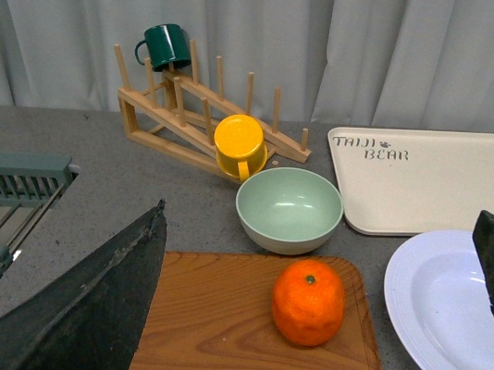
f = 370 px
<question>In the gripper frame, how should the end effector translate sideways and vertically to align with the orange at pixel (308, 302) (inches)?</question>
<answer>Go 0.5 in to the right and 8.4 in down.</answer>
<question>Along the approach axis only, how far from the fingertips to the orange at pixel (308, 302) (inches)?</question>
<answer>Roughly 5.5 in.</answer>
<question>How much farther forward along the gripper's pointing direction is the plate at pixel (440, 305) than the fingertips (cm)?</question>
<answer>The plate at pixel (440, 305): 19.3 cm.</answer>
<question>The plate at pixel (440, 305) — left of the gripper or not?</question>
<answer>no</answer>
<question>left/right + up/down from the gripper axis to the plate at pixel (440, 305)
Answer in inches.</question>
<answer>The alignment correction needed for the plate at pixel (440, 305) in the gripper frame is 6.6 in to the right and 11.3 in down.</answer>
